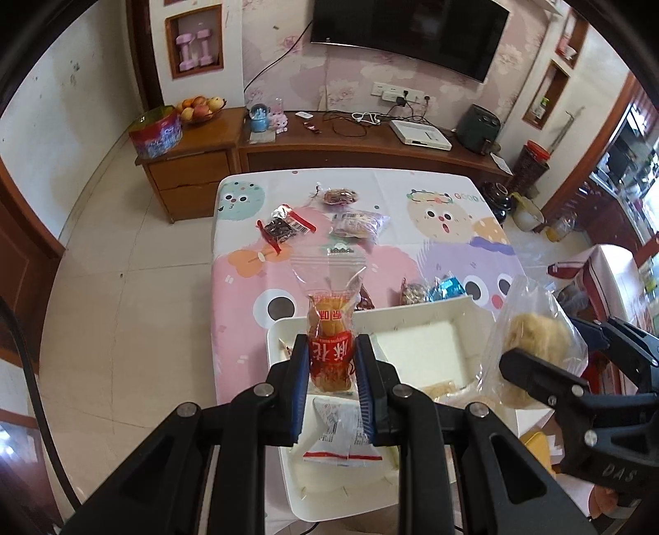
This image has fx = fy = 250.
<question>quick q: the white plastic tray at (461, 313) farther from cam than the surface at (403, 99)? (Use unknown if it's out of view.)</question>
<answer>no</answer>
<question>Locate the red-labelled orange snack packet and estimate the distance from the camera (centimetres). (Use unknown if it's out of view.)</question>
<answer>(331, 349), 10.7 centimetres</answer>
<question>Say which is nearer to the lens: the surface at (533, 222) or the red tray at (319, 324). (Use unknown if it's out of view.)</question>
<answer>unknown</answer>
